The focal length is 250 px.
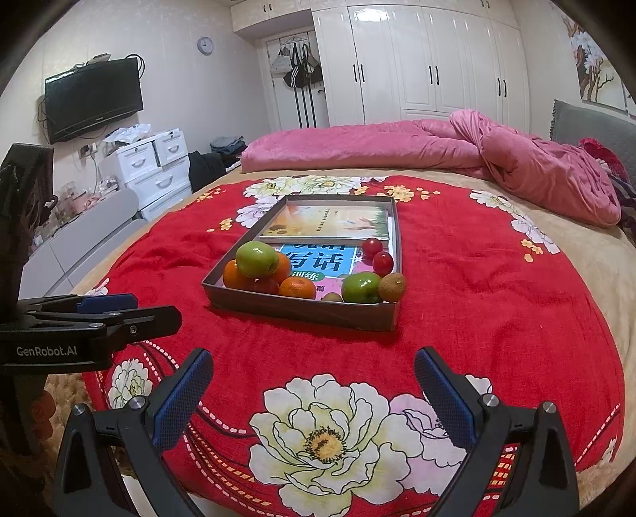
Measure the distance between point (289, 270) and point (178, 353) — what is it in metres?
0.165

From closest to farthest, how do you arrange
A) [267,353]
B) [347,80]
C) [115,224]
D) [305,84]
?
[267,353], [115,224], [347,80], [305,84]

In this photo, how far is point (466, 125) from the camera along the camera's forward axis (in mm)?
674

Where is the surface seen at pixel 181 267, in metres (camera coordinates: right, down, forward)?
(-0.235, -0.018, 0.384)

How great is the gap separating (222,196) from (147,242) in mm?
255

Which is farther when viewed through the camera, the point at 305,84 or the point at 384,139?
the point at 305,84

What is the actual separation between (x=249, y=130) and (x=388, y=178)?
277.8 cm

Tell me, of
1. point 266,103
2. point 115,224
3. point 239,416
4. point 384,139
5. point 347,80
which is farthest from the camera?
point 266,103

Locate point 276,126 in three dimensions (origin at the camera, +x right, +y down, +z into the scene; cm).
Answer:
(-56.6, -222.7, 305.3)

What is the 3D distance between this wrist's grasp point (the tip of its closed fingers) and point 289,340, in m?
0.115

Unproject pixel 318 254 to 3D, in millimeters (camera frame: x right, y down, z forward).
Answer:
(5, -34, 347)

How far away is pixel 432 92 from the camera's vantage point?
1790 mm

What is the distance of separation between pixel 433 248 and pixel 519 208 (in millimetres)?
380

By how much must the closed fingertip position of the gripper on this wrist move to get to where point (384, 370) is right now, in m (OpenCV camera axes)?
(0.059, 0.044, 0.067)

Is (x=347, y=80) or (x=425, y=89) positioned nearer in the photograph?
(x=425, y=89)

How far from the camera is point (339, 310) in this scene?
0.752 feet

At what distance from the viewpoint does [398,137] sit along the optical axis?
0.740 meters

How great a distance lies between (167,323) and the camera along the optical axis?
4.97 inches

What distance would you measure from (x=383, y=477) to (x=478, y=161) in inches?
35.45

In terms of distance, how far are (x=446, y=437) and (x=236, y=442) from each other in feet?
0.543

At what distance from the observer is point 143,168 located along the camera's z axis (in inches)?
43.70

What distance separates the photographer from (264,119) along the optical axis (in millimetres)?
2858

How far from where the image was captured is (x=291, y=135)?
89.2cm

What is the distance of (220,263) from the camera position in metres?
0.308

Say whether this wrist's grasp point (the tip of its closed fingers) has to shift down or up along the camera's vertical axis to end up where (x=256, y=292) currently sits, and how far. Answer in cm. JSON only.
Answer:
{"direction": "up", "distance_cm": 2.1}

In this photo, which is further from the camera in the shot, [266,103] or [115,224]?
[266,103]

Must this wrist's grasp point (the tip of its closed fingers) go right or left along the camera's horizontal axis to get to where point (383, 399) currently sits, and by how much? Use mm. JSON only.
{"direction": "right", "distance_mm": 54}
